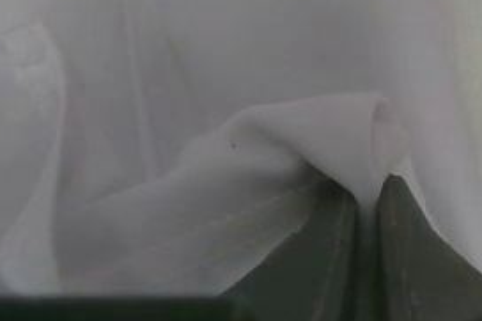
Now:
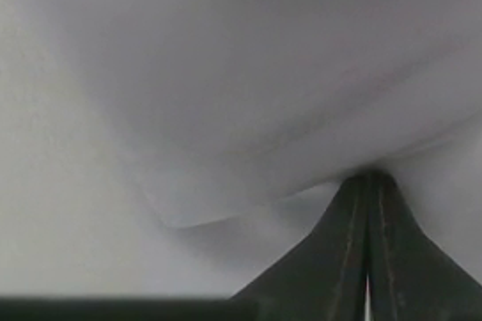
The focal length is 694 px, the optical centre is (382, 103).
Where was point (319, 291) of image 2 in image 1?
on the gripper
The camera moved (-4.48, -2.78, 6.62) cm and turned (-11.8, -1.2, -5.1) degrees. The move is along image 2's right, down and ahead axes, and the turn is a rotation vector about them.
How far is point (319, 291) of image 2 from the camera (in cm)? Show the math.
Same point in image 1: it moves with the camera, so can't triangulate
Estimated depth ≈ 8.2 cm
